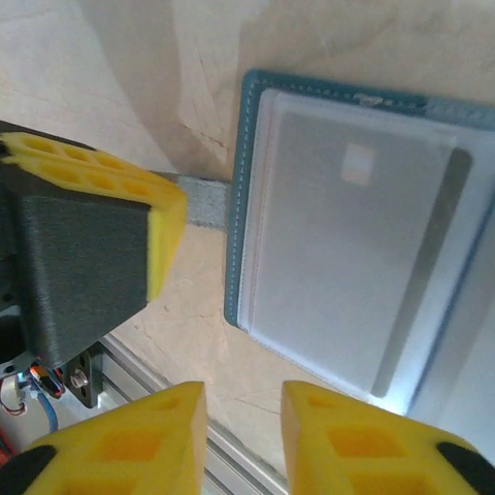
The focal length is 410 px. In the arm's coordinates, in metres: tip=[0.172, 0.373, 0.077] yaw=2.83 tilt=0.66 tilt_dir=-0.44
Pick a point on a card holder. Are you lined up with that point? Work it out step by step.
Card holder: pixel (243, 206)
Spot straight below the gripper: (340, 307)
Offset right in the picture ~ -0.043 m
Offset up in the picture ~ 0.025 m
Picture right, in the arm's axes = (cos(yaw), sin(yaw)) = (cos(2.83), sin(2.83)) = (-0.952, 0.307)
Picture up, in the arm's axes = (-sin(yaw), cos(yaw)) = (-0.307, -0.952)
Move = offset right * picture right + offset up * picture up = -0.043 * (-0.952, 0.307) + 0.025 * (-0.307, -0.952) = (0.033, -0.037) m
Target = tip + move = (0.172, 0.373) + (0.033, -0.037) = (0.205, 0.336) m
Distance to move = sqrt(0.033**2 + (-0.037)**2) = 0.050 m
Lined up (within 0.02 m)? 0.050 >= 0.02, so no
